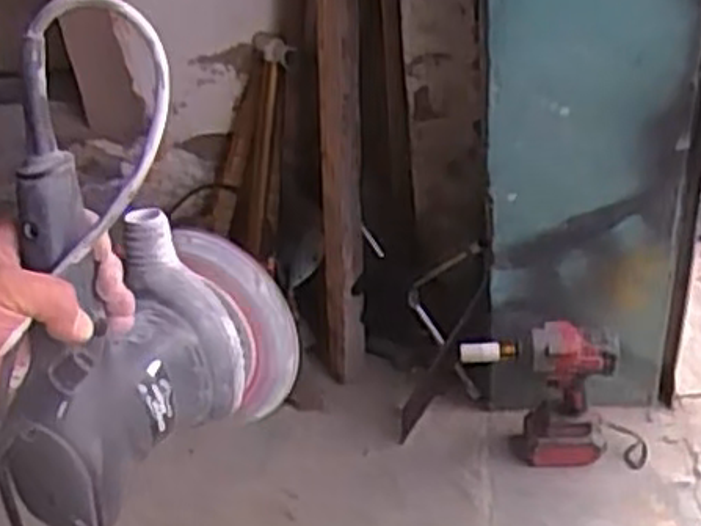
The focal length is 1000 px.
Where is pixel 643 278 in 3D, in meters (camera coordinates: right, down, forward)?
(0.449, 0.024, 1.577)

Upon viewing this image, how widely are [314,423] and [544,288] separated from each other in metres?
0.486

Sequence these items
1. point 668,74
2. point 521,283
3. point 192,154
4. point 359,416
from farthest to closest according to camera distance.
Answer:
point 192,154
point 359,416
point 521,283
point 668,74

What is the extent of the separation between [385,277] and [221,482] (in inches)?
18.42

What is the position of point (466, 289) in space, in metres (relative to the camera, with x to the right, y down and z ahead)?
(0.199, 0.046, 1.751)

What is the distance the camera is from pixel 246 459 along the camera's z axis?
5.825 feet

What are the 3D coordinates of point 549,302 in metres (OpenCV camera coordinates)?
(0.319, 0.063, 1.637)

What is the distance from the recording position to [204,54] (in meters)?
1.961

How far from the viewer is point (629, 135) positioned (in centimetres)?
144.9

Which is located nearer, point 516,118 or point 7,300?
point 7,300

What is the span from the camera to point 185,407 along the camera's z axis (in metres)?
0.639

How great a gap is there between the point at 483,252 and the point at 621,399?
15.62 inches

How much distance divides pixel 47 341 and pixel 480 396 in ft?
4.417

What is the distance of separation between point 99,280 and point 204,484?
4.138 ft

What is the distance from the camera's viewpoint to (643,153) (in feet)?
4.799

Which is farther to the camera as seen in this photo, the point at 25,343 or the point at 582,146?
the point at 582,146

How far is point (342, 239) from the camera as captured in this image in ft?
5.778

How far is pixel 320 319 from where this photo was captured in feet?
6.346

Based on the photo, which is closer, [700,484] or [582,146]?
[582,146]

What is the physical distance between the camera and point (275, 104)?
1.914 metres

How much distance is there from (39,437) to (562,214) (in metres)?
1.111

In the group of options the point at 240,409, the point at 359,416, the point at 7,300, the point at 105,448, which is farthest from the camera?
the point at 359,416

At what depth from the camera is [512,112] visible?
144.5cm
